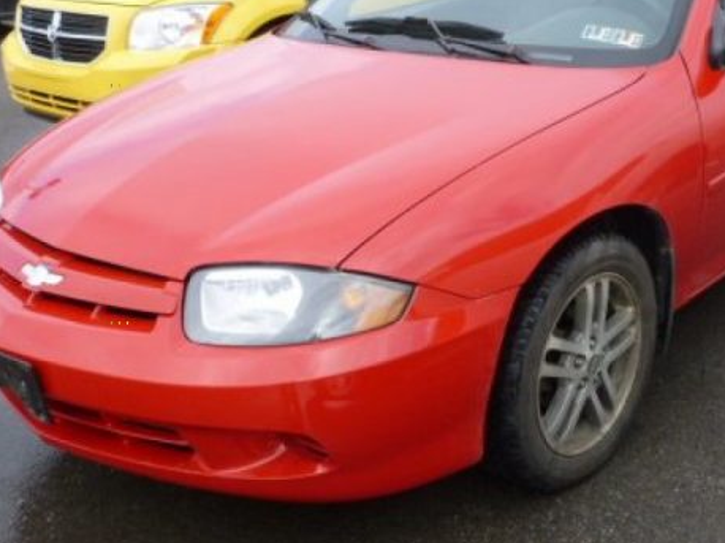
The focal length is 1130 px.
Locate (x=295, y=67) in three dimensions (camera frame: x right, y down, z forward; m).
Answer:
(-0.21, -0.65, 3.61)

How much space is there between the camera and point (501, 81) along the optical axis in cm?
322

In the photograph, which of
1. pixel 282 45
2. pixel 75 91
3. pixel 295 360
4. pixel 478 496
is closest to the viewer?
pixel 295 360

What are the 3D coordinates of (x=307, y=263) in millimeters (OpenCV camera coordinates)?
(-121, -18, 2533)

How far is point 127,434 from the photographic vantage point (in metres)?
2.67

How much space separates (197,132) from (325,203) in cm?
65

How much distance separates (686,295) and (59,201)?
183cm

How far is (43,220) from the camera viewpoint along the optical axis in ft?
9.53

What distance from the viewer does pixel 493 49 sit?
3439mm

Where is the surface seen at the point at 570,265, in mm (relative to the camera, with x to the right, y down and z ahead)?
(524, -16, 2823)

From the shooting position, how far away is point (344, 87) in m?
3.34

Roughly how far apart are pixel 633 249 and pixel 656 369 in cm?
80

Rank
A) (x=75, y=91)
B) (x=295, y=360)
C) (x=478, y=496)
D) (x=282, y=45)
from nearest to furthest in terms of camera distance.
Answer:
1. (x=295, y=360)
2. (x=478, y=496)
3. (x=282, y=45)
4. (x=75, y=91)

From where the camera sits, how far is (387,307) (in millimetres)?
2506

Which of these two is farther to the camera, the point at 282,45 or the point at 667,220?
the point at 282,45

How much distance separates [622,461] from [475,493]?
0.45 meters

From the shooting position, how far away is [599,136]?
296 cm

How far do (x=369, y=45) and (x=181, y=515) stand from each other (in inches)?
63.5

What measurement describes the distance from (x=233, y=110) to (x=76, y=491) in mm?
1159

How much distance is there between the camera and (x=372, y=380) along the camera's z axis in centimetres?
248

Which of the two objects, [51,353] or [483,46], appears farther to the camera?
[483,46]

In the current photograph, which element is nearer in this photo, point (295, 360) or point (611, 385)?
point (295, 360)

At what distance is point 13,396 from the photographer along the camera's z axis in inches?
112
